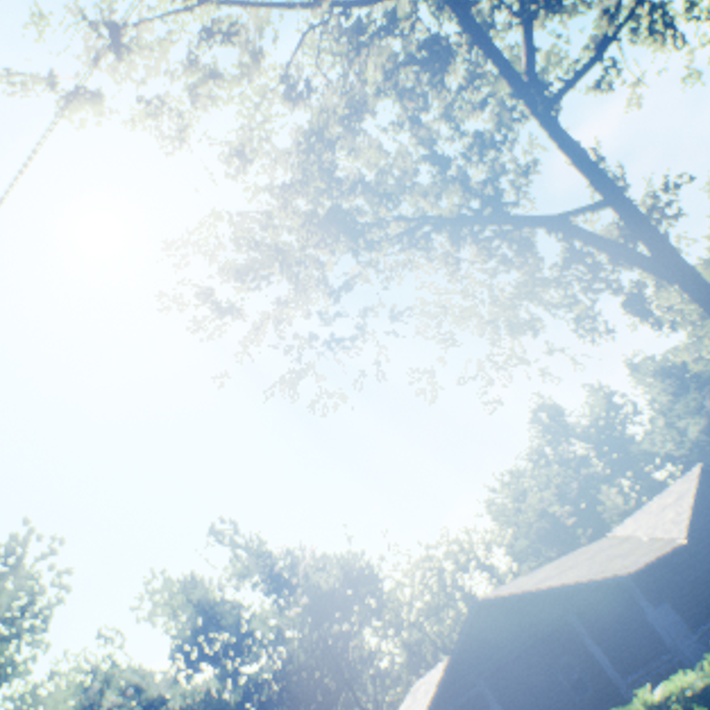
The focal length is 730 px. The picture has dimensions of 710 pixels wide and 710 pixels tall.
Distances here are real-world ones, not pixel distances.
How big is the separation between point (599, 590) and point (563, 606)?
152 centimetres

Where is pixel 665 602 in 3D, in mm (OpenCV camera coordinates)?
(11459, 9136, 27382)

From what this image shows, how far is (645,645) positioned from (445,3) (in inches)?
952

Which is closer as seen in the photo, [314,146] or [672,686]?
[672,686]

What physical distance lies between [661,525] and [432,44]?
21.2 m

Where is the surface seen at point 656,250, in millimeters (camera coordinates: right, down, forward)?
(6589, -2313, 16314)

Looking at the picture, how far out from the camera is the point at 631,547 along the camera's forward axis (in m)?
27.7

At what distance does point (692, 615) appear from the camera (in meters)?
26.8

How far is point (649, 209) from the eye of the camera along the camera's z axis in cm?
1849

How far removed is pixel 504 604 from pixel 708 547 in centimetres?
812

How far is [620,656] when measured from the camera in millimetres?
28654

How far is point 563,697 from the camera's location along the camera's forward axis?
99.6ft

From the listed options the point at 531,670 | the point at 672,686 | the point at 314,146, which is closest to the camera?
the point at 672,686

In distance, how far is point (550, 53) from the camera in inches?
764

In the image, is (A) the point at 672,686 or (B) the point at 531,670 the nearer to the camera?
(A) the point at 672,686

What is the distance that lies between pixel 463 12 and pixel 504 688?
27835 mm

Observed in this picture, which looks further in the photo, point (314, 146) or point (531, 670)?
point (531, 670)

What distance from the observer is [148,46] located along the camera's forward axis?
55.2 ft

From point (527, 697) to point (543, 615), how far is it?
8598 millimetres

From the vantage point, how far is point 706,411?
79672 mm

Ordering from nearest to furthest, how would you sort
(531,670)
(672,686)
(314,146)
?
1. (672,686)
2. (314,146)
3. (531,670)

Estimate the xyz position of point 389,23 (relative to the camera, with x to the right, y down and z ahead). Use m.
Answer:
(0.69, -7.04, 15.53)

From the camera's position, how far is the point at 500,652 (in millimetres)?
26470
